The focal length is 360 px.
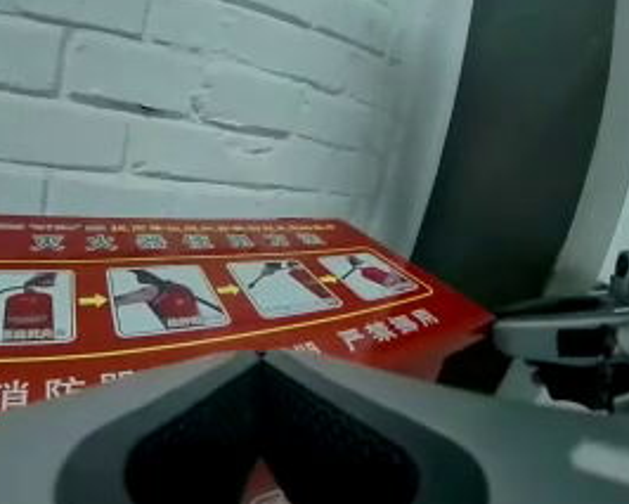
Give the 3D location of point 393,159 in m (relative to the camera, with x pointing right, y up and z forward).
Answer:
(0.112, 0.123, 0.484)

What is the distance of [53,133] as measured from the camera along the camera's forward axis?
23.6cm

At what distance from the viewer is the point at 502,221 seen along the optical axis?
441 mm

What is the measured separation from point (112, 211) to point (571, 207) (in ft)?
1.59

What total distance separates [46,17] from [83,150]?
0.12 metres

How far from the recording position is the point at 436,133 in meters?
0.47

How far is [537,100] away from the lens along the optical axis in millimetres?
385

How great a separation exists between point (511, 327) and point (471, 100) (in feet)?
1.08

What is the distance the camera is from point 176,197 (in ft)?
1.08

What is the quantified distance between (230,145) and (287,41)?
12.5 centimetres

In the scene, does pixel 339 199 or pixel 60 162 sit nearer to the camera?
pixel 60 162

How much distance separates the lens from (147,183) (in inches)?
12.07

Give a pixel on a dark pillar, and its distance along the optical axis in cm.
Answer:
[545, 31], 35.9 cm

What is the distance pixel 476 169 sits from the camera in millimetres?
459

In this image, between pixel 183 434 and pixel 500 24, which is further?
pixel 500 24

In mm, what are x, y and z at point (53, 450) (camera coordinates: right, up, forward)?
(-44, -39, 52)

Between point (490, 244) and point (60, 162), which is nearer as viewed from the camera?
point (60, 162)

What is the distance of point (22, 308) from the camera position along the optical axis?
13.2cm
